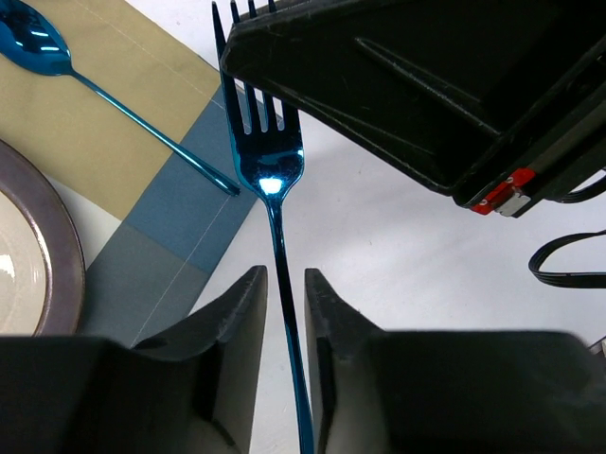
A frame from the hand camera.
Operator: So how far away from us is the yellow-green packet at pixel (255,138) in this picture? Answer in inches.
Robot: Not in the image.
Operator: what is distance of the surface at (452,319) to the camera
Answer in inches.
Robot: 15.2
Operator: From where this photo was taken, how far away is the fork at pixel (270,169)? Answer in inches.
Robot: 5.6
